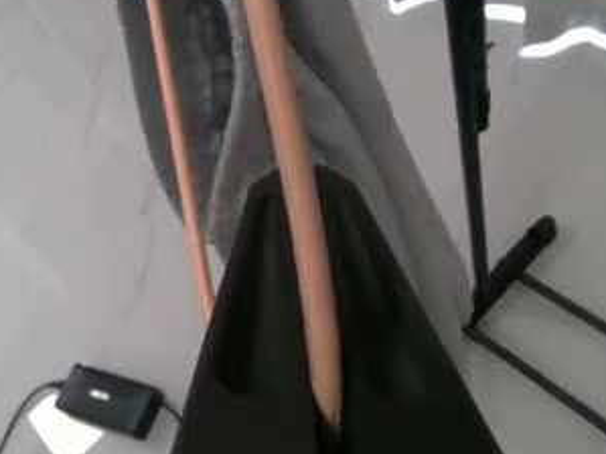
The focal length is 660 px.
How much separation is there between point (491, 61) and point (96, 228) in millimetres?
1036

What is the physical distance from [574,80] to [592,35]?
0.390 ft

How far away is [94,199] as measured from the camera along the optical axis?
168.2 centimetres

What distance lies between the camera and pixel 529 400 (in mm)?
1128

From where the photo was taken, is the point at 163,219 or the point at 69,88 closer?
the point at 163,219

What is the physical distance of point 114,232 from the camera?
1.596m

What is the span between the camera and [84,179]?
1732 millimetres

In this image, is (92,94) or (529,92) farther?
(92,94)

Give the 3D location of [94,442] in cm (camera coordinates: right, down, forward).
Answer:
(-42.3, 43.4, 129.4)

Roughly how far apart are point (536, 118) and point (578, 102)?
0.300 feet

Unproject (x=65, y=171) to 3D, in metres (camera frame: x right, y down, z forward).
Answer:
(-0.667, -0.156, 1.777)

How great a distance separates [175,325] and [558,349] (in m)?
0.747

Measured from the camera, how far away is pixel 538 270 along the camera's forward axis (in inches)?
49.50

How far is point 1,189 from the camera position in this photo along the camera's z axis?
71.80 inches

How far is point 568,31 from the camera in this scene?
150.7 cm

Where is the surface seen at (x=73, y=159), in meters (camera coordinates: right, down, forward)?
(-0.649, -0.191, 1.790)

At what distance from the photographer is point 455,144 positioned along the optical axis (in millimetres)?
1456

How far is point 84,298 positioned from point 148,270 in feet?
0.572

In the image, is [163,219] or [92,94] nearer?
[163,219]

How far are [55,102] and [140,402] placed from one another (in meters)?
1.109

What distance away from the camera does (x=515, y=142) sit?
1.422 m
